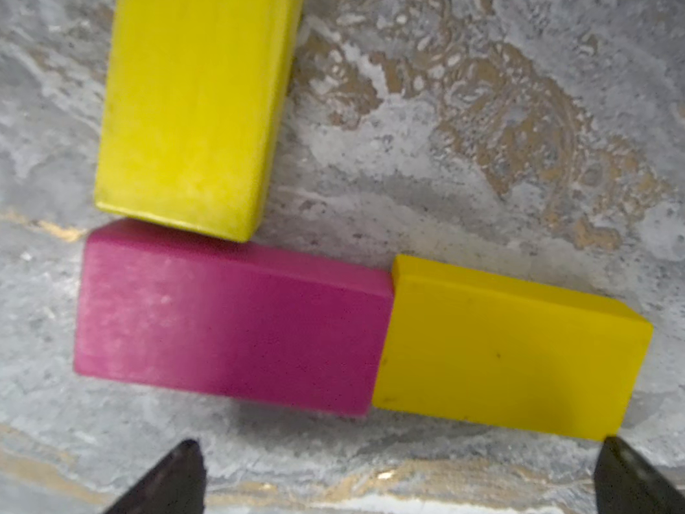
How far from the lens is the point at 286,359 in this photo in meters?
0.098

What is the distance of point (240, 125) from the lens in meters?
0.084

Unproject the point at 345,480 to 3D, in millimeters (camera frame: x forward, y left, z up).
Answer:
(124, -2, -56)

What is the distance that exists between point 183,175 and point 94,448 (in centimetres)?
7.4

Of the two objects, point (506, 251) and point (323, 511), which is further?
point (323, 511)

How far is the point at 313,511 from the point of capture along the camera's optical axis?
12.7 cm

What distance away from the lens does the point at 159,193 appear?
3.48 inches

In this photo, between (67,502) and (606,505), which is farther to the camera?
(67,502)

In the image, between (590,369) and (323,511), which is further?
(323,511)

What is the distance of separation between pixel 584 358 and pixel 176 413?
100 mm

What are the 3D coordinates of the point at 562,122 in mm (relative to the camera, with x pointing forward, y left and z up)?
(96, -53, 30)

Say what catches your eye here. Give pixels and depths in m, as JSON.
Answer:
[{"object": "short yellow block", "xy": [510, 348], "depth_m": 0.096}]

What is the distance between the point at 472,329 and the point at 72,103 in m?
0.096

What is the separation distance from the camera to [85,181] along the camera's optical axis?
10.3 cm

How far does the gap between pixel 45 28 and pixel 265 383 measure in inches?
3.20

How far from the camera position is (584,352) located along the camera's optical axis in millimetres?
95

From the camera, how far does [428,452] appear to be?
0.122 m

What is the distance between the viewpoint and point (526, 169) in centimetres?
9.9
